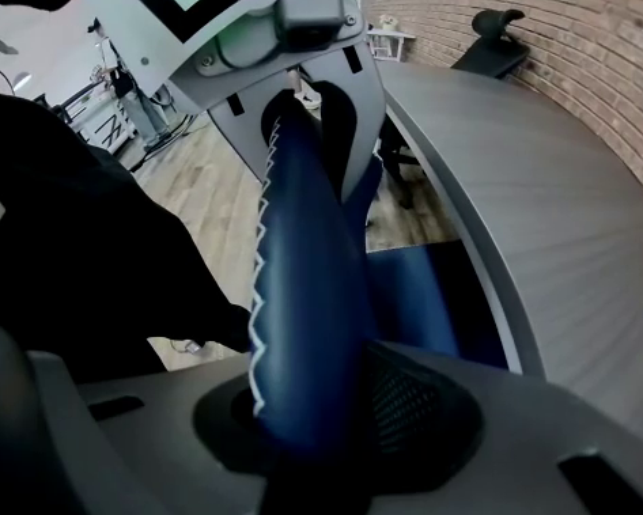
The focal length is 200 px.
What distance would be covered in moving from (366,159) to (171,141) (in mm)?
2581

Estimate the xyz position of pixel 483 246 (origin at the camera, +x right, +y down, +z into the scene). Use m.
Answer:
(0.139, -0.007, 0.146)

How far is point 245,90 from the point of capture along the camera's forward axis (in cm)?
8.2

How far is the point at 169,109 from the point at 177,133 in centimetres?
108.6

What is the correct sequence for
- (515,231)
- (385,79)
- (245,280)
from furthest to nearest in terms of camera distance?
(245,280), (385,79), (515,231)

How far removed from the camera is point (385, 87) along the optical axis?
11.84 inches

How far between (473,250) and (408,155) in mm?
1304

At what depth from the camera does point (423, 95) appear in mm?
279

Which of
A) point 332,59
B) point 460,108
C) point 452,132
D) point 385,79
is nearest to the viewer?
point 332,59

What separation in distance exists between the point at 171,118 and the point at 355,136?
10.665 ft

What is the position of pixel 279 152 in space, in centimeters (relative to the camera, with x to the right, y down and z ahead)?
(-2.4, -5.7, 10.4)

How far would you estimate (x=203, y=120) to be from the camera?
1928mm

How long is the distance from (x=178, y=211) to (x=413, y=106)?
57.88 inches

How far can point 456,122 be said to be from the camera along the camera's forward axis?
0.23 m

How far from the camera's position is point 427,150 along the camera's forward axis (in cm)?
21.0

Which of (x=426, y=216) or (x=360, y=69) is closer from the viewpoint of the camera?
(x=360, y=69)

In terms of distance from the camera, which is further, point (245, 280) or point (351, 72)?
point (245, 280)

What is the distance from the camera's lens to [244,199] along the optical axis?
1.21 meters

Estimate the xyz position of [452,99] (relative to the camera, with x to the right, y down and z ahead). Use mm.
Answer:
(241, -293, 273)

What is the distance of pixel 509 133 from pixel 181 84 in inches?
16.10

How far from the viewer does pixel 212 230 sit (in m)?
1.12

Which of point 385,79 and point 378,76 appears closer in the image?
point 378,76

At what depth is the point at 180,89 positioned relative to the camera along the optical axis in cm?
7.1
